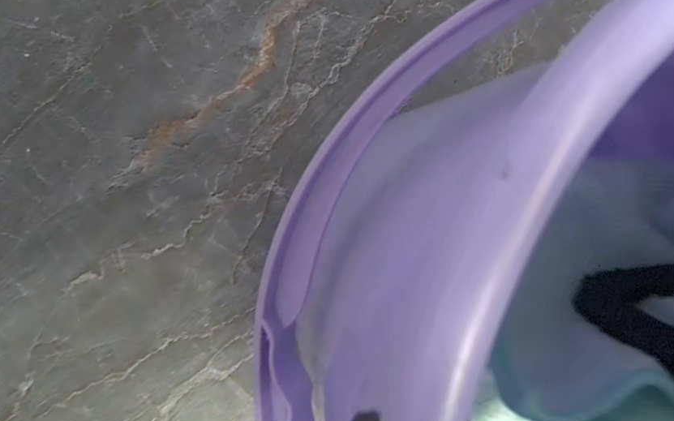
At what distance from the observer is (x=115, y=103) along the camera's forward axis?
0.844 ft

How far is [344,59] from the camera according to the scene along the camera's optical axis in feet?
0.921

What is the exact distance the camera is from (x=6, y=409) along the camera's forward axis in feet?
0.813

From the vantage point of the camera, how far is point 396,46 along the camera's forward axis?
287 mm

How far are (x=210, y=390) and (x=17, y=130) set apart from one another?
13.6 centimetres

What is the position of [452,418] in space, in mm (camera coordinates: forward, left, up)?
(65, -14, -22)

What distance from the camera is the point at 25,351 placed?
0.818 ft

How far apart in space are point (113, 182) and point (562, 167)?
0.760ft

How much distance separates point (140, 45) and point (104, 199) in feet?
0.224

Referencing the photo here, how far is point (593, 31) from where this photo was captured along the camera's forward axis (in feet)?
0.223

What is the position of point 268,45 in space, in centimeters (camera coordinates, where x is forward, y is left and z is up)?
(27.2, 3.4, 7.9)

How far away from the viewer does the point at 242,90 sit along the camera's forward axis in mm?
270

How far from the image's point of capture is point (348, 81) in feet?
0.922

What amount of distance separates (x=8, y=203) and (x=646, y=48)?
25.5 centimetres

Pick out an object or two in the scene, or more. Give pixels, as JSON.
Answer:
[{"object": "mint-green cloth", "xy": [604, 384]}]
